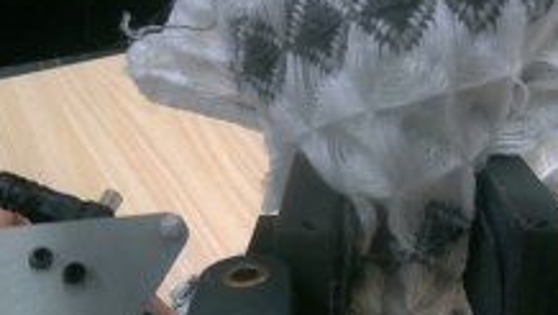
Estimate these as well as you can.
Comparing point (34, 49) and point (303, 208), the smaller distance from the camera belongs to point (303, 208).
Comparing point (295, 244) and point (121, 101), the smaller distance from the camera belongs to point (295, 244).
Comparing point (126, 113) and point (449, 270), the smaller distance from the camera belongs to point (449, 270).
